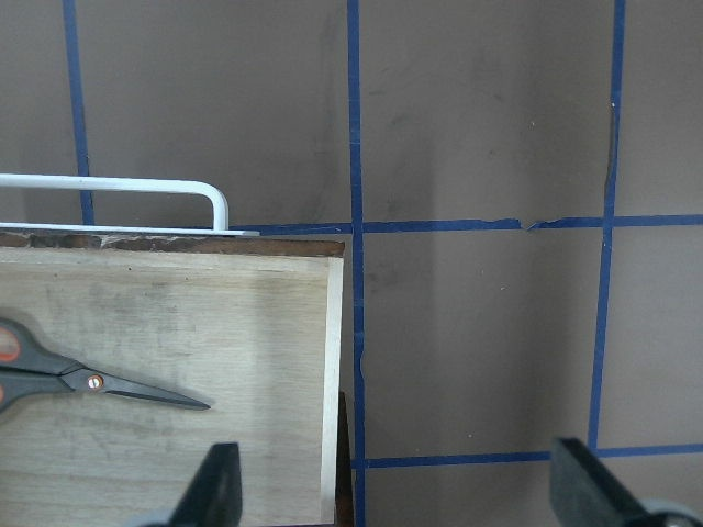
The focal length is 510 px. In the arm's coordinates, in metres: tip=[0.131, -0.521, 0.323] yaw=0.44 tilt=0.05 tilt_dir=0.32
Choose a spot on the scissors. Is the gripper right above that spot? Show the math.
Scissors: at (33, 370)
Where the gripper would land: (353, 289)
Offset right in the picture ≈ -0.228 m
Offset up in the picture ≈ -0.030 m
Picture right, in the arm's axes = (cos(yaw), sin(yaw)) = (cos(0.44), sin(0.44)) = (0.905, 0.426)
Picture up, in the arm's axes = (-sin(yaw), cos(yaw)) = (-0.426, 0.905)
Move = offset right · picture right + offset up · picture up = -0.228 · (0.905, 0.426) + (-0.030) · (-0.426, 0.905) = (-0.194, -0.124) m
Target = tip + move = (0.131, -0.521) + (-0.194, -0.124) = (-0.063, -0.645) m
Distance to move = √((-0.194)² + (-0.124)²) = 0.230 m
Lined up (within 0.02 m)? 0.230 ≥ 0.02, so no
